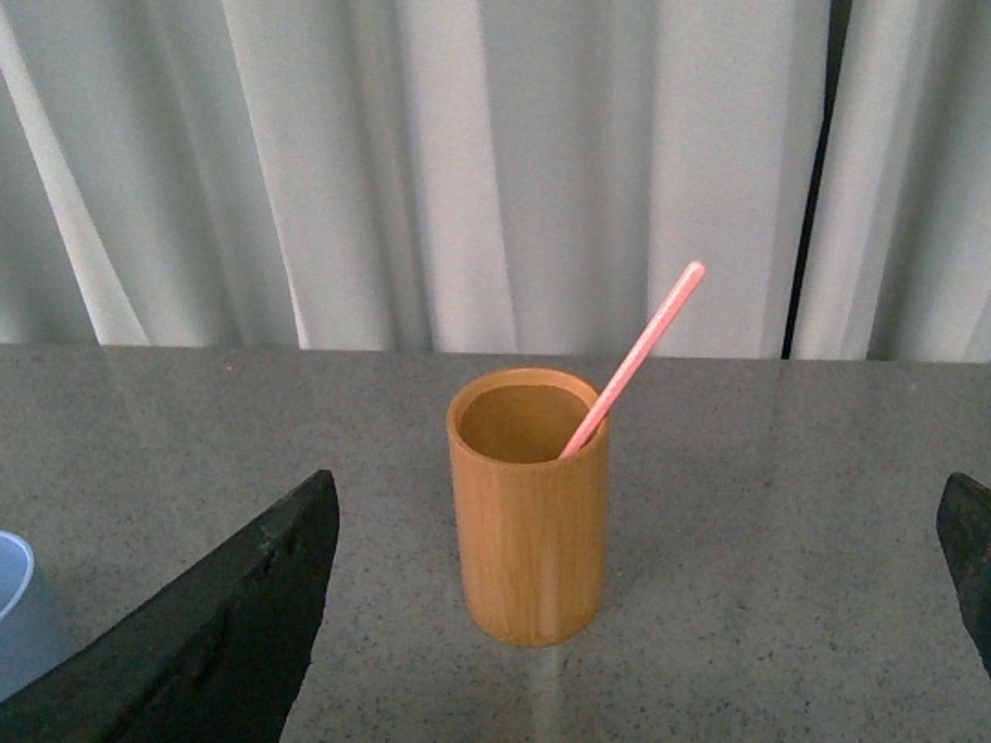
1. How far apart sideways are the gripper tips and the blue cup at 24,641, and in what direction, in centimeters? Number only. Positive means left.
23.4
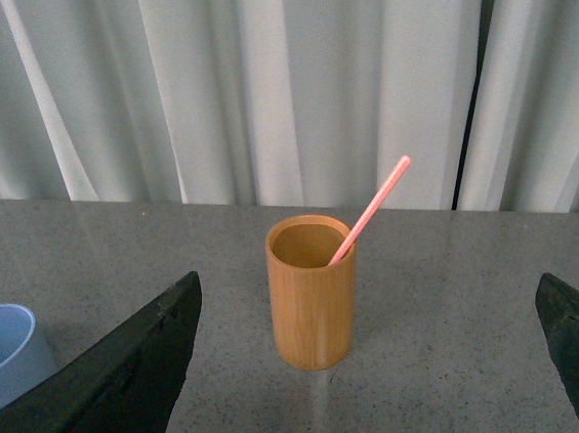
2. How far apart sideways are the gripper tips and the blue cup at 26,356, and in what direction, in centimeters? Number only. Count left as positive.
23.0
